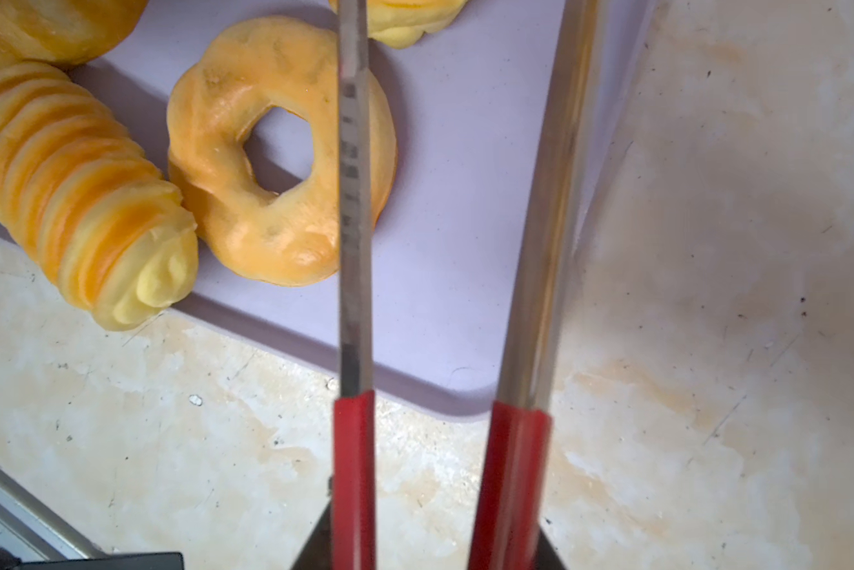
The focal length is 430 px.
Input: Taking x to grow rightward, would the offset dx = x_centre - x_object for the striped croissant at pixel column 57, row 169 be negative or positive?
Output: positive
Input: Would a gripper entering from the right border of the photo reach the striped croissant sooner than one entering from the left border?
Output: no
